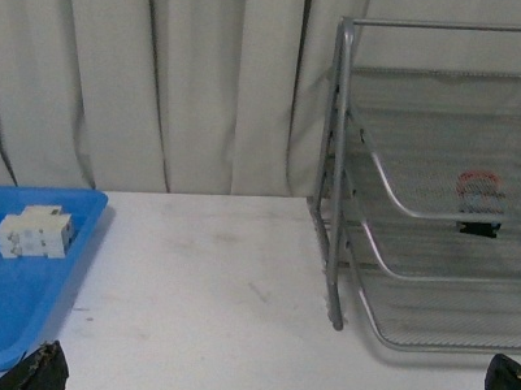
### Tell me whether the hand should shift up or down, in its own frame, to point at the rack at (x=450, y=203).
down

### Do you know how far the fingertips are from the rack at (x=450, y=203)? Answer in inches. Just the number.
13.3

